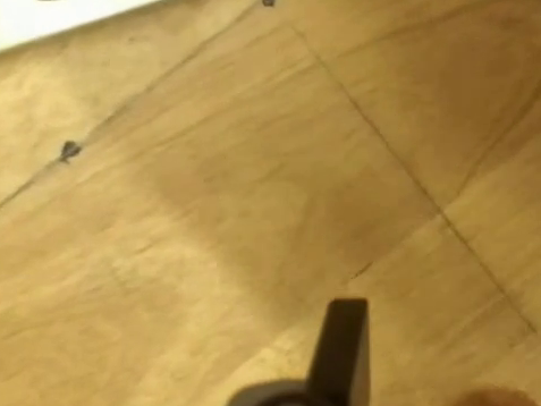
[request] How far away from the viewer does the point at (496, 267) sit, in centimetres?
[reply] Around 23.0 cm
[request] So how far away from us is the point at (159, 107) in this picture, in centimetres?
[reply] Around 23.1 cm
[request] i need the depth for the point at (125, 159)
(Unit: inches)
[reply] Around 9.2 in
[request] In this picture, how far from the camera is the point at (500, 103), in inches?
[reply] Around 8.7 in
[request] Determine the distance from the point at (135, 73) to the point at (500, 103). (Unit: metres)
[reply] Around 0.097 m
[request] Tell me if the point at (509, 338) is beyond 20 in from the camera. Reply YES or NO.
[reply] NO
